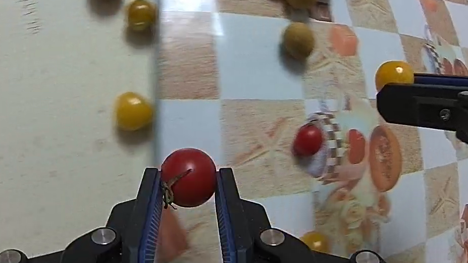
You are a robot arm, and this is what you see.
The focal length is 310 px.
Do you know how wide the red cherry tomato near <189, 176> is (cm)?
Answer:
approximately 2.1 centimetres
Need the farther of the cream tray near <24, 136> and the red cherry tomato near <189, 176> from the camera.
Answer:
the cream tray
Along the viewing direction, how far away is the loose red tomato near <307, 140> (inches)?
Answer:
approximately 7.6 inches
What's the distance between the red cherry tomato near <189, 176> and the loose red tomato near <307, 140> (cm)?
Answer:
approximately 11.2 centimetres
